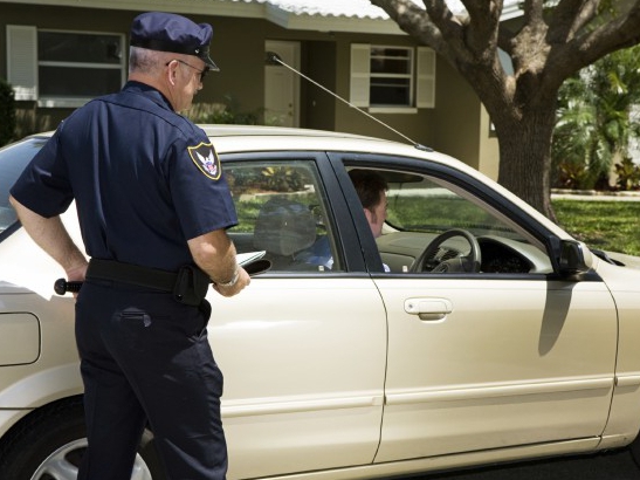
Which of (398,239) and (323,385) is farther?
(398,239)

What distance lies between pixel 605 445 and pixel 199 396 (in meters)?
2.22

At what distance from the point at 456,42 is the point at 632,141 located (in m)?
9.69

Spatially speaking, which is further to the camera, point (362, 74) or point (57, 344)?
point (362, 74)

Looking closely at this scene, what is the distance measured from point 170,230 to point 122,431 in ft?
2.01

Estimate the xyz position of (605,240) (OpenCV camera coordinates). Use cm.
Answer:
(310, 1, 1190)

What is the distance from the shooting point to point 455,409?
4.11 m

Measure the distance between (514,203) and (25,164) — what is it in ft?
6.23

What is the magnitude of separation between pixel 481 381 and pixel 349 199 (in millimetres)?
857

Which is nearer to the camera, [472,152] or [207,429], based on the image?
[207,429]

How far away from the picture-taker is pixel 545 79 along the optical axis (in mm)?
10034

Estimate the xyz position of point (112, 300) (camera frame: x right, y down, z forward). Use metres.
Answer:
(-0.57, 0.17, 3.01)

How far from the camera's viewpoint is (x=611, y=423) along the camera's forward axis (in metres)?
4.53

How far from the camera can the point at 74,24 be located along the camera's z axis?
15931 millimetres

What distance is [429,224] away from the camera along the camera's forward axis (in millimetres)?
5184

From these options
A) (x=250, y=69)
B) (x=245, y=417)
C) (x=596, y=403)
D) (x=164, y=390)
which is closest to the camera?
(x=164, y=390)

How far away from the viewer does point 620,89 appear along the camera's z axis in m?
17.6

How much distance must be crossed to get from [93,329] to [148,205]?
39cm

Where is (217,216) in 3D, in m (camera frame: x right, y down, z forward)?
(-0.27, -0.06, 2.91)

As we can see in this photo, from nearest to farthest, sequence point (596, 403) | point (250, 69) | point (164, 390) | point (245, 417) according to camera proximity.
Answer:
point (164, 390)
point (245, 417)
point (596, 403)
point (250, 69)

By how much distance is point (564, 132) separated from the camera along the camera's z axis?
704 inches

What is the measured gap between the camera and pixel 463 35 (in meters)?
10.0

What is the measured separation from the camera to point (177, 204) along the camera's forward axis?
2.90 meters
